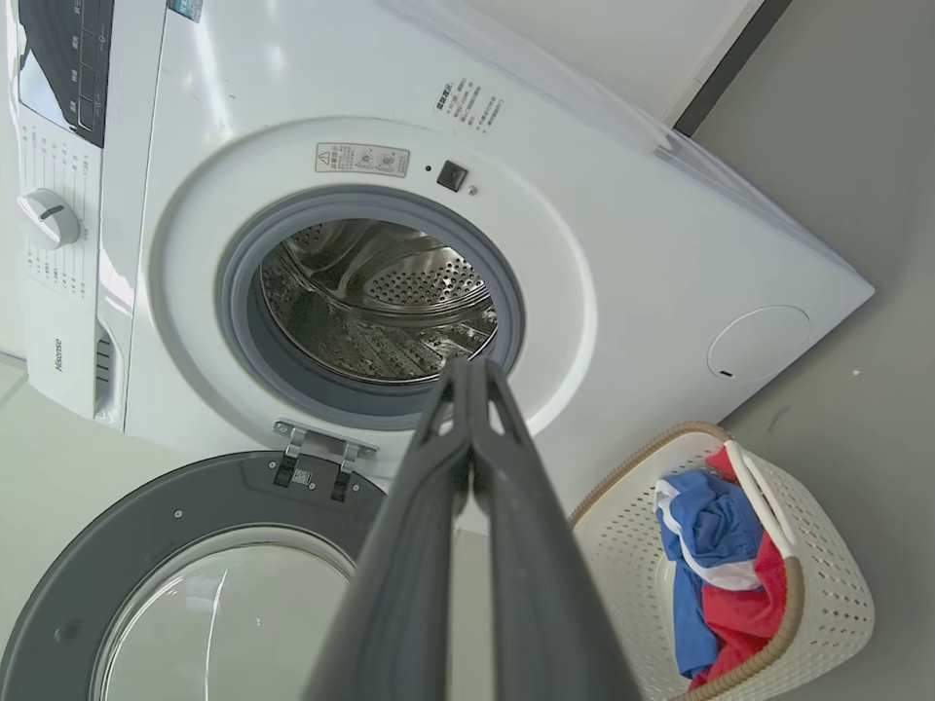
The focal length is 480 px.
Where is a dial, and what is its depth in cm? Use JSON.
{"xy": [53, 230], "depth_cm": 44.9}
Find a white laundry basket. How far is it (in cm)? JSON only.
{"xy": [828, 616], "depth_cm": 37.7}
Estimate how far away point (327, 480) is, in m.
0.637
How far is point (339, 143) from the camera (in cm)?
41.5
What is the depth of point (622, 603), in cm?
61.8
